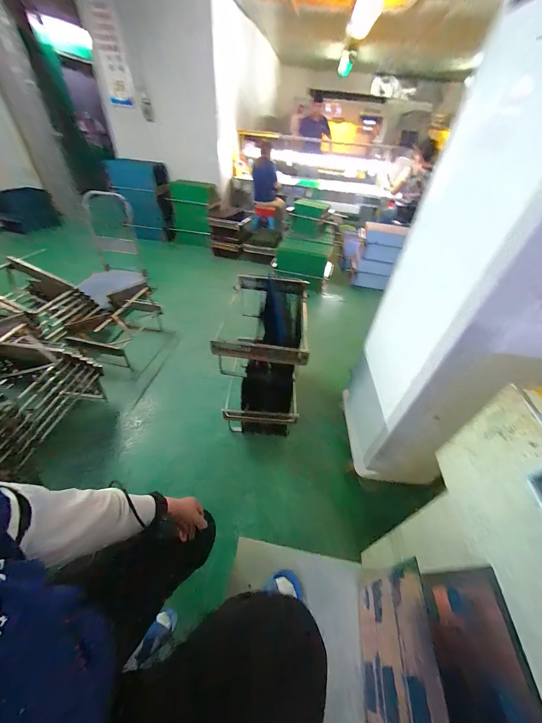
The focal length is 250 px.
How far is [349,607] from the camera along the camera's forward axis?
0.64 meters

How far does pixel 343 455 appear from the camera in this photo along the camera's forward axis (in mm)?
1623

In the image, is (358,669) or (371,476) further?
(371,476)

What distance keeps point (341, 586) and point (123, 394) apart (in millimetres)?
1769

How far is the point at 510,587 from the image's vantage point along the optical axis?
41.5 centimetres

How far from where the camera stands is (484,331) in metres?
0.72

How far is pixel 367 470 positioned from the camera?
55.06 inches

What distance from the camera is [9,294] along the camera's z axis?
1.83 m

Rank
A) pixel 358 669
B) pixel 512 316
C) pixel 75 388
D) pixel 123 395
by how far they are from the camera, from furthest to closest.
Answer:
pixel 123 395 → pixel 75 388 → pixel 512 316 → pixel 358 669

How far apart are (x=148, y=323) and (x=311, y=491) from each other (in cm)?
181.1

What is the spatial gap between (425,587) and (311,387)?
1.53m

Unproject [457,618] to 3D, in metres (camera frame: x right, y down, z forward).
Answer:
(0.362, 0.497, 0.491)

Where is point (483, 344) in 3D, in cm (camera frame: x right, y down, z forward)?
(62.9, -5.0, 75.2)

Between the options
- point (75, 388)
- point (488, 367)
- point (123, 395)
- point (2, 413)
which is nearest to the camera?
point (488, 367)

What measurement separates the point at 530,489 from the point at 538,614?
175mm

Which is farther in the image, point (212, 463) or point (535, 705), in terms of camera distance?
point (212, 463)

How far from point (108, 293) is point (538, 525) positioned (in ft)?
8.51

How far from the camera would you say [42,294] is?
1.90 meters

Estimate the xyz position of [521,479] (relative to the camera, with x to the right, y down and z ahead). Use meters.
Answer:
(0.404, 0.191, 0.409)

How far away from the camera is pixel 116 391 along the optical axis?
1.85 meters

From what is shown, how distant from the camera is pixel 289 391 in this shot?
52.21 inches

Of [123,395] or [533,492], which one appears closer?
[533,492]

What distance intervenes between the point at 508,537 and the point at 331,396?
1501 mm
